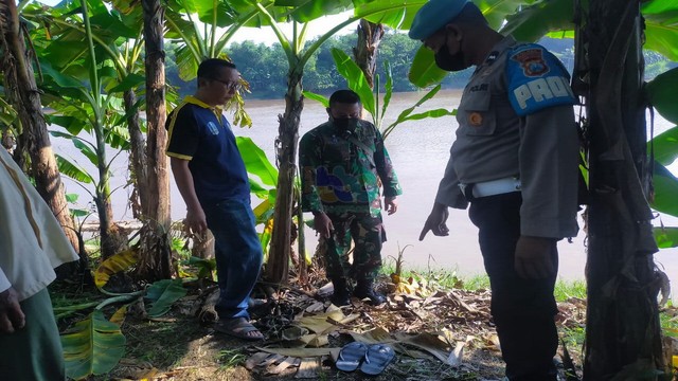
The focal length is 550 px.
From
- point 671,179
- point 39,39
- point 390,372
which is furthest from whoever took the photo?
point 39,39

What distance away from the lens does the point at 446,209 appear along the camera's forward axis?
2.37 meters

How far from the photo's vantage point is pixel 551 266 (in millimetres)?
1764

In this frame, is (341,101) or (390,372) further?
(341,101)

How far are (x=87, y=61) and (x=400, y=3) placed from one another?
146 inches

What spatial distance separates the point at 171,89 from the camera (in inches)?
247

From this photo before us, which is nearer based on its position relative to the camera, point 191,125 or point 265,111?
point 191,125

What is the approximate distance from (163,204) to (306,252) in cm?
131

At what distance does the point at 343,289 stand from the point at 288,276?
0.74 metres

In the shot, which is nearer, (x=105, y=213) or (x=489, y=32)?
(x=489, y=32)

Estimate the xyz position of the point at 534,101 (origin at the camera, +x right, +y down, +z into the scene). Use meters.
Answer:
(0.59, -0.27, 1.67)

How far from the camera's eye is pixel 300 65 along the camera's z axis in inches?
163

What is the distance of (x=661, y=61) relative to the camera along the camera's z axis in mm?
4684

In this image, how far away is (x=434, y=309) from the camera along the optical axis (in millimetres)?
4004

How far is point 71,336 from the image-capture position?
9.84 ft

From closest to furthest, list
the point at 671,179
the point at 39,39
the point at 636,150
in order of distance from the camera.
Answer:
the point at 636,150, the point at 671,179, the point at 39,39

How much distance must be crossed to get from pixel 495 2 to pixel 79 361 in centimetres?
320

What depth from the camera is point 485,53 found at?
6.51ft

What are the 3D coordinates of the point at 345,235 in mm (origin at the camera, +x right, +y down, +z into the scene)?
(50, 325, 3994)

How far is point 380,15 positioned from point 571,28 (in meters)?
1.48

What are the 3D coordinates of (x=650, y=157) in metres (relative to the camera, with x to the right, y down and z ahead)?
(1.04, -0.11, 1.84)

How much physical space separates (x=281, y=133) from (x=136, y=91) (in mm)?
3587

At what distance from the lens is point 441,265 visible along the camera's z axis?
719cm
